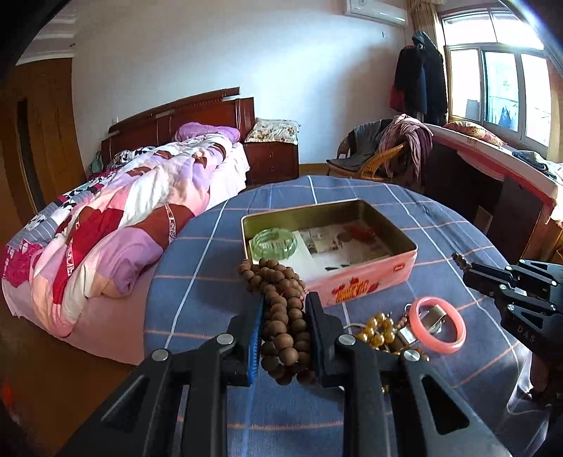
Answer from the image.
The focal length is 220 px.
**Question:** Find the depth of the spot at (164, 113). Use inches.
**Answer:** Its depth is about 71.3 inches.

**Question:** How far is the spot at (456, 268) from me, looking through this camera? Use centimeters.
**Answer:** Roughly 24.0 centimeters.

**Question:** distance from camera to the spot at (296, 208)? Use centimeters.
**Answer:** About 31.2 centimeters.

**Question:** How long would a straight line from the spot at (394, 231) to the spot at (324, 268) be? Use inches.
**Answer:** The distance is about 4.2 inches.

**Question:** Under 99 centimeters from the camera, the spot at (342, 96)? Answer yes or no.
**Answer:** No

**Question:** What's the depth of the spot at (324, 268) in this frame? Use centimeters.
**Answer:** That's 26.8 centimeters.

